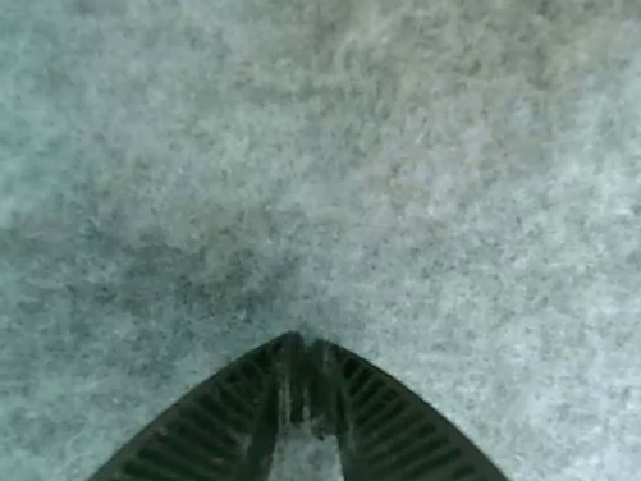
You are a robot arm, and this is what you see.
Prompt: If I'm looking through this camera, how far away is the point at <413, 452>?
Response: About 93 millimeters.

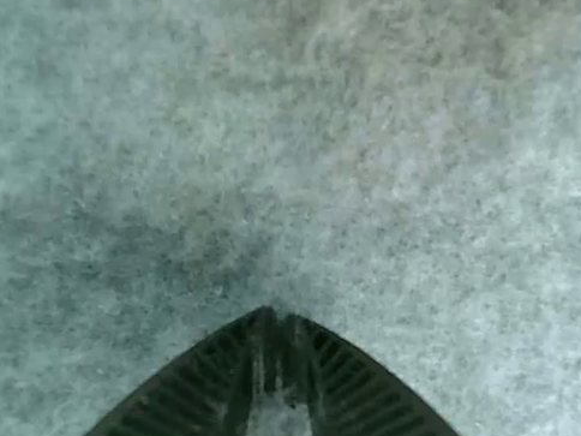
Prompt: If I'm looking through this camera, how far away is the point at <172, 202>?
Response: About 143 millimeters.

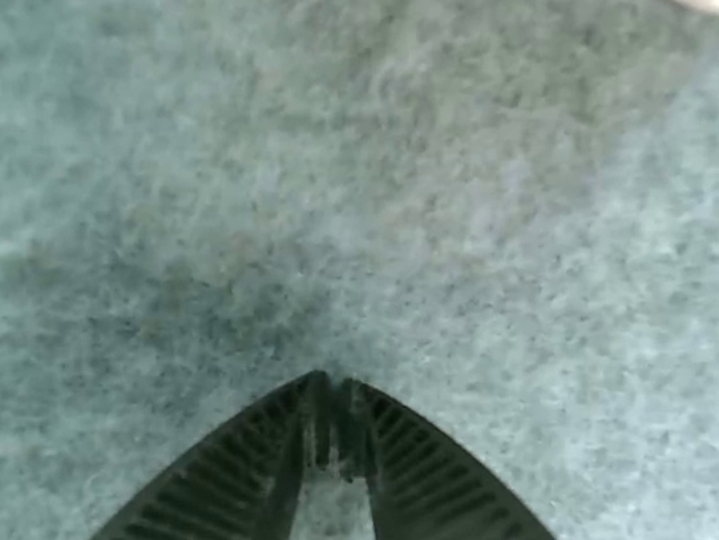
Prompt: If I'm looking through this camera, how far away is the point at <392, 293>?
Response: About 149 millimeters.

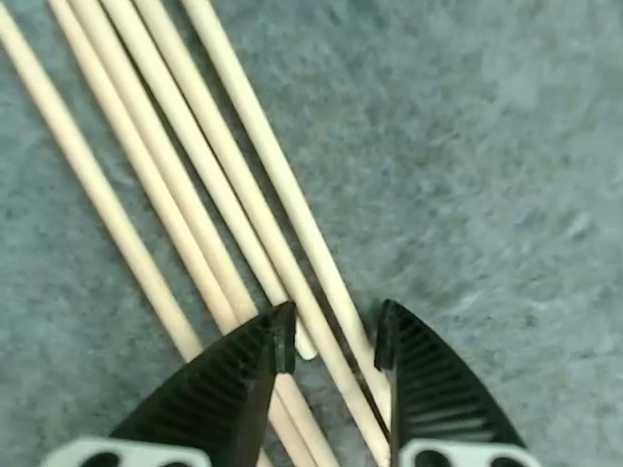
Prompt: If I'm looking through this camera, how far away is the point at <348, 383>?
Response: About 147 millimeters.

